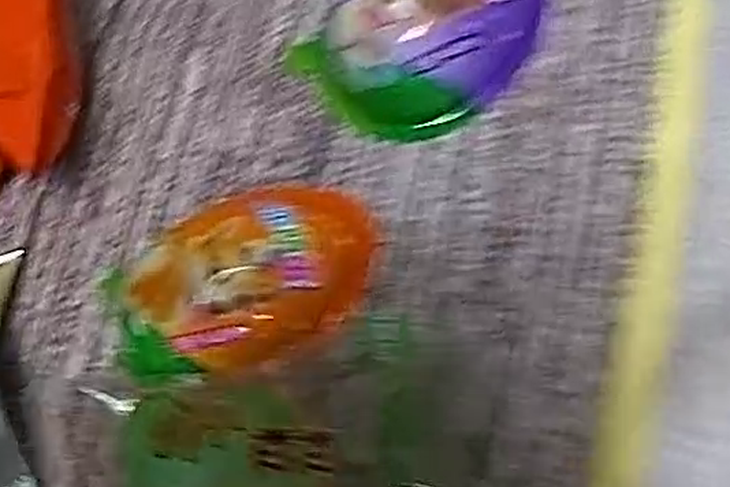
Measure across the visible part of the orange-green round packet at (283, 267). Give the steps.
Real size ≈ 6.3 cm
Endpoints: (121, 322), (377, 236)
Size in the image = √((377 − 121)² + (322 − 236)²) = 270 px
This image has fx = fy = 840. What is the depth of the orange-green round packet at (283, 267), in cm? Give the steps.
Depth = focal length × real size ÷ size in the image = 840 × 6.3 ÷ 270 = 19.6 cm
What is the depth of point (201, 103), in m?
0.220
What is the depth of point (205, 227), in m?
0.184
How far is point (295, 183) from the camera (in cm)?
20.8
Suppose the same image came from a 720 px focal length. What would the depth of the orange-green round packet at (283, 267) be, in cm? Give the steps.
Depth = focal length × real size ÷ size in the image = 720 × 6.3 ÷ 270 = 16.8 cm
